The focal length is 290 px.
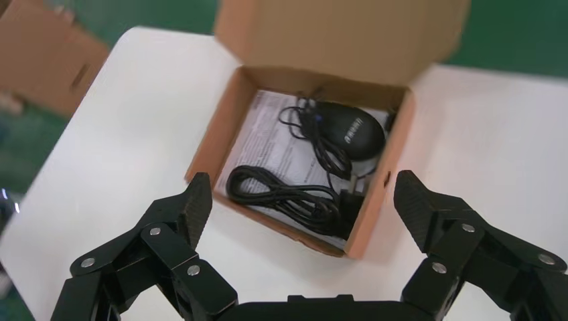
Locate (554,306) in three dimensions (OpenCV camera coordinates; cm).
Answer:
(6.9, 3.7, 7.5)

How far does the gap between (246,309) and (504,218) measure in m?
0.293

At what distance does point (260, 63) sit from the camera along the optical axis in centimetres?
36.5

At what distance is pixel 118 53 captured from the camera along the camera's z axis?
0.652 meters

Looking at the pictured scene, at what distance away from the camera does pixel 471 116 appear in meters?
0.311

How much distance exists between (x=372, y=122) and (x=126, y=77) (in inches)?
21.18

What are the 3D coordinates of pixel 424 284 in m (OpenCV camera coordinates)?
(0.036, 0.031, 0.074)

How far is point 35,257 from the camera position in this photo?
0.561m

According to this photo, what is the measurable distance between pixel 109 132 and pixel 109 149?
0.129ft

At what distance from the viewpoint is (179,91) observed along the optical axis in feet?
1.726

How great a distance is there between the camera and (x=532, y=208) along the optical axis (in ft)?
0.872

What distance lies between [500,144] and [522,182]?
0.043 metres

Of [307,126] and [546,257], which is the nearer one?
[546,257]

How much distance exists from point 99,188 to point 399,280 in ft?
1.737

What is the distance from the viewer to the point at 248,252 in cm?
37.3

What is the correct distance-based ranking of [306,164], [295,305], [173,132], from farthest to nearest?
[173,132] → [306,164] → [295,305]

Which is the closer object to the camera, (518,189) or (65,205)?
(518,189)

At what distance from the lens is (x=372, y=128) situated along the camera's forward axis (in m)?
0.316

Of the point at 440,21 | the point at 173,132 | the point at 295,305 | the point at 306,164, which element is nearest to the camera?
the point at 295,305

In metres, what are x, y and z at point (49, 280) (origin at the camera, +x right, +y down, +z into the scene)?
(-0.430, 0.213, 0.525)

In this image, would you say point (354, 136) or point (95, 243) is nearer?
point (354, 136)

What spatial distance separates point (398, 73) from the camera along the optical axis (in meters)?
0.278

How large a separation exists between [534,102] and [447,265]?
0.306 m
